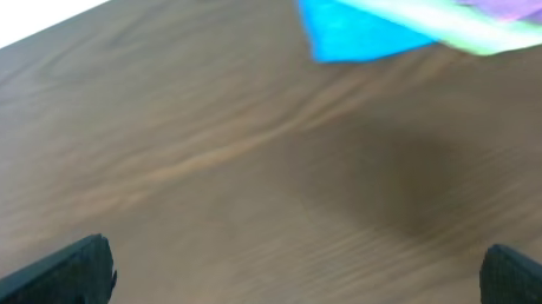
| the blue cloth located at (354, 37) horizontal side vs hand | right |
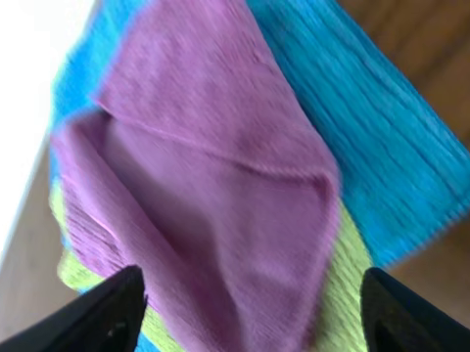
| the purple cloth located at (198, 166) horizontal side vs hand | left |
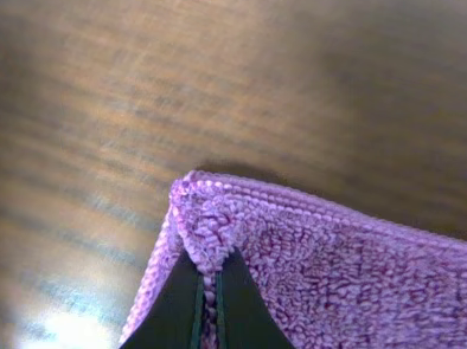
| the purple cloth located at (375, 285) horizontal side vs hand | right |
